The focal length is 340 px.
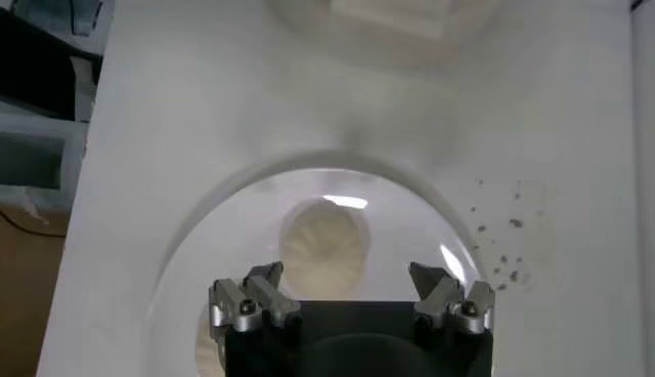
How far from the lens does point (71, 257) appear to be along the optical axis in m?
0.306

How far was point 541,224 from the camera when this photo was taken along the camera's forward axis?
0.360 m

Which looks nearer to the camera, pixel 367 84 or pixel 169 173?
pixel 169 173

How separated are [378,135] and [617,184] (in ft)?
0.922

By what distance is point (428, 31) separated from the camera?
367mm

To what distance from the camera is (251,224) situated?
1.030ft

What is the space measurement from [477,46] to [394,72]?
0.105m

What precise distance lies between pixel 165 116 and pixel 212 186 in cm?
8.6

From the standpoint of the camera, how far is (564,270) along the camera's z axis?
356 mm

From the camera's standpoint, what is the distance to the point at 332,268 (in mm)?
326

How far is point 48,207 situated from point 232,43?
29.60 inches

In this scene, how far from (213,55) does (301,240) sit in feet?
0.688

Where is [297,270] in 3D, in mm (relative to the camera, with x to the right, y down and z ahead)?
(-33, 78, 322)

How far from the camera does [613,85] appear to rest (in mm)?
392

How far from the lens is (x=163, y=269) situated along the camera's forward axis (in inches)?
12.33

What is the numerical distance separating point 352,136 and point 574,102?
0.265 m

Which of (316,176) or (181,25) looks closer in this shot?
(316,176)

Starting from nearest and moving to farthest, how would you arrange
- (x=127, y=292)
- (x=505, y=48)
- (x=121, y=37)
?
(x=127, y=292), (x=121, y=37), (x=505, y=48)

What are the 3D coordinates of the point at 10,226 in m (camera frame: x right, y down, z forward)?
(-0.862, 0.099, 0.894)

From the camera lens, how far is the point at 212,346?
0.996 feet

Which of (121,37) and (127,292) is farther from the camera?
(121,37)

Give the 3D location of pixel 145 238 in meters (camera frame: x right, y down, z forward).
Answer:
(-0.175, 0.045, 0.315)

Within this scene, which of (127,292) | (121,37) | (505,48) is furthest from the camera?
(505,48)
